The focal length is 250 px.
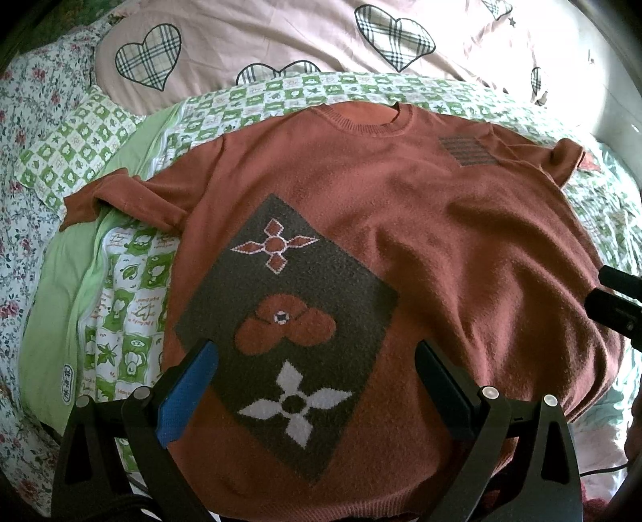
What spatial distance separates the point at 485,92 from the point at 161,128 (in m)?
0.81

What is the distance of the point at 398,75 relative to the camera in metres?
0.43

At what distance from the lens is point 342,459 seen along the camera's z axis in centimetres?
12.0

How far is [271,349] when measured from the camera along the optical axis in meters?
0.16

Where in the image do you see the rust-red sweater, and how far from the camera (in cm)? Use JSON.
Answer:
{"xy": [441, 224], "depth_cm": 21.8}

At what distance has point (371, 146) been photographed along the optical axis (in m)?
0.29

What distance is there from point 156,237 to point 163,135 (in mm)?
285

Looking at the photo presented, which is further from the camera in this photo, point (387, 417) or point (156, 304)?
point (156, 304)

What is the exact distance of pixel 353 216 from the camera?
22.8cm

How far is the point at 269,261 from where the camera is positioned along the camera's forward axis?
0.20 metres

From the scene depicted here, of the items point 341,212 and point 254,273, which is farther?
point 341,212

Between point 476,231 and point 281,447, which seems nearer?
point 281,447

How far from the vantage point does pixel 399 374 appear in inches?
5.77

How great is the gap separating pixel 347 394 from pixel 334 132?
32.6cm

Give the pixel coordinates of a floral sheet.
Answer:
(28, 133)

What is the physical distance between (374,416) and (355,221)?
165 millimetres

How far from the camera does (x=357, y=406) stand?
138 millimetres

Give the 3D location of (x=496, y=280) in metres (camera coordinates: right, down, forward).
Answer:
(0.153, 0.009, 0.170)

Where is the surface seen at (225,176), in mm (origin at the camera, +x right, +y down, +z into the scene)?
(-113, -117, 280)
